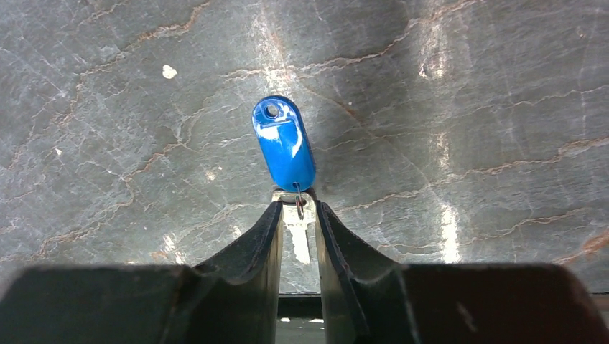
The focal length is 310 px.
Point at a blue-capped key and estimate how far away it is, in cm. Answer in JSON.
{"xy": [276, 116], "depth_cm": 13.8}
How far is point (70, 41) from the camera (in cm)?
14.2
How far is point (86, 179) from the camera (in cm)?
18.8
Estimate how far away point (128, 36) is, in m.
0.135
